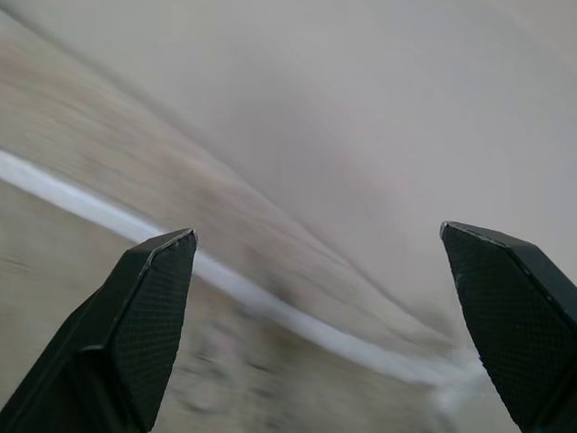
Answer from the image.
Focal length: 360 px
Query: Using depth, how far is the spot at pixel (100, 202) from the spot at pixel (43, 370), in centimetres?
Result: about 11.0 cm
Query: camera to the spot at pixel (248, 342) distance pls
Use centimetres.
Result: about 13.9 cm
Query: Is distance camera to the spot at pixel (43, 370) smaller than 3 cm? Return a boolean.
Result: false
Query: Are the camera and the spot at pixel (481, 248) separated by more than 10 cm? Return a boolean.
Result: false
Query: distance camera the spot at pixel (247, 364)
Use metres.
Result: about 0.135 m
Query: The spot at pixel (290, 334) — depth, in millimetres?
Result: about 144 mm
